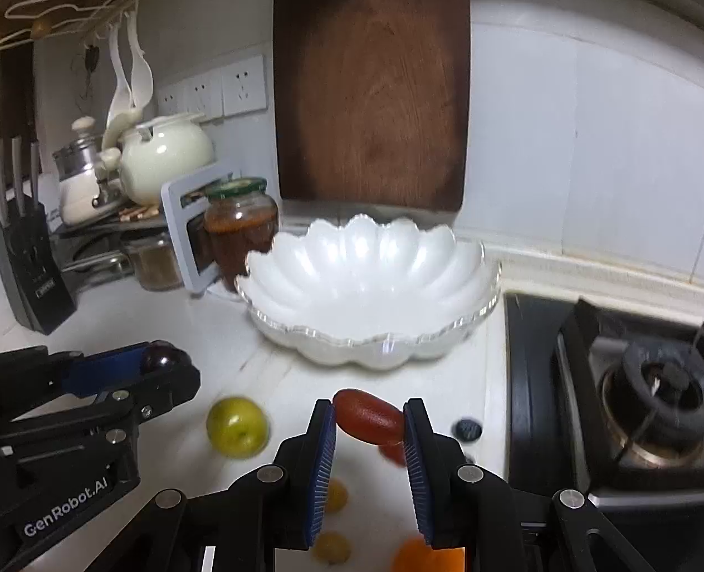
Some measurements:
### Given 200 mm, is the spot at x=133, y=192 nearer the camera than that?
No.

### Is the camera more than 60 mm away from the spot at x=132, y=402?
Yes.

### Camera distance of the spot at x=553, y=348 in mm?
315 mm.

